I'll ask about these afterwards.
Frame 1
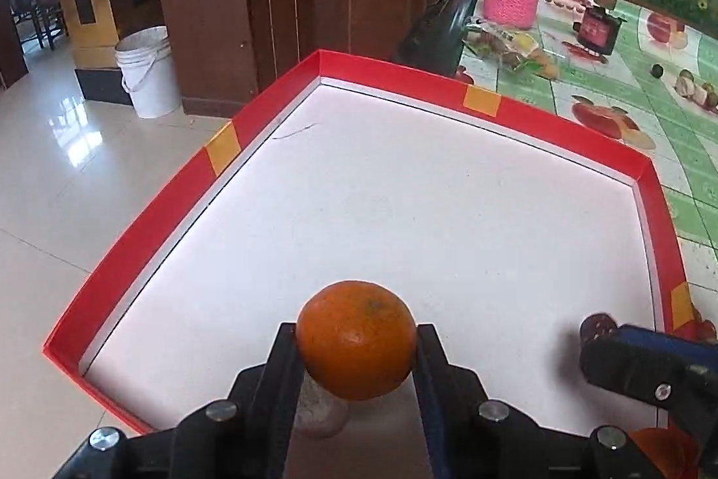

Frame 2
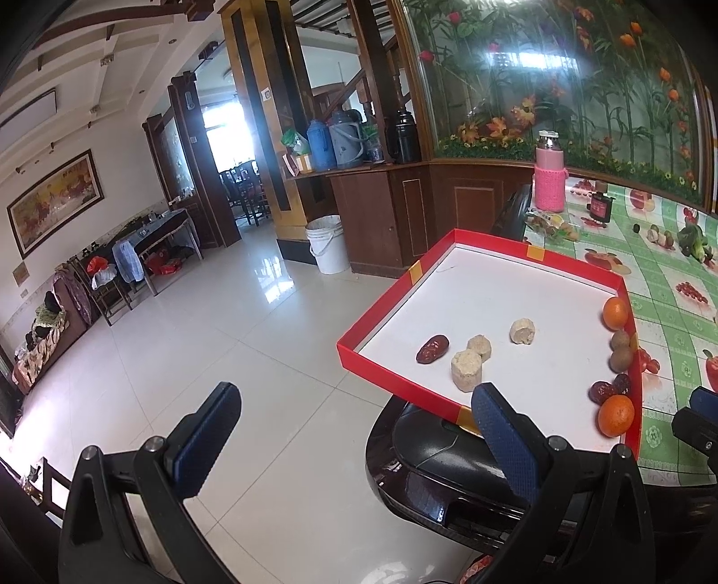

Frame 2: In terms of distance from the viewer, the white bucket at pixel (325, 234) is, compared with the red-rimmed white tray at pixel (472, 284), farther.
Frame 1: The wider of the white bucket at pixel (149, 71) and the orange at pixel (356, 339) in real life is the white bucket.
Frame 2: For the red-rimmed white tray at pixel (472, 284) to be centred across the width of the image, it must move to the left.
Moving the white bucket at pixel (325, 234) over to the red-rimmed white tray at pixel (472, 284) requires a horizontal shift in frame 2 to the right.
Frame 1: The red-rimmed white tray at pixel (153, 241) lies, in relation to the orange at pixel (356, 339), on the left side of it in the image.
